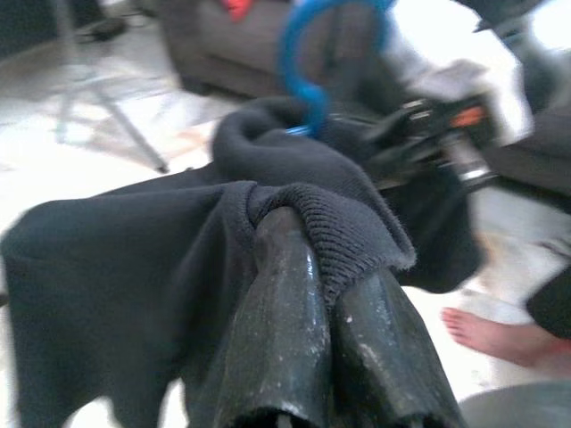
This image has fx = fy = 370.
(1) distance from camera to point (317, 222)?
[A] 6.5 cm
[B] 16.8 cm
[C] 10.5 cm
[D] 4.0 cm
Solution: A
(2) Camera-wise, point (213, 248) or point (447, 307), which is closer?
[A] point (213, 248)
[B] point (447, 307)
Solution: A
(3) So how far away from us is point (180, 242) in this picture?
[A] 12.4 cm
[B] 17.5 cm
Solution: A
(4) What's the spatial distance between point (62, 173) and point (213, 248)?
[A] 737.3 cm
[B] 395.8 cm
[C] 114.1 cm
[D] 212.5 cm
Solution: C
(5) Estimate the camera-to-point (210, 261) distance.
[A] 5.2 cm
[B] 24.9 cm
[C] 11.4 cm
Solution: C
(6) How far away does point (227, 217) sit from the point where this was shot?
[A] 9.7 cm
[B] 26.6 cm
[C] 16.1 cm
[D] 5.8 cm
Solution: A
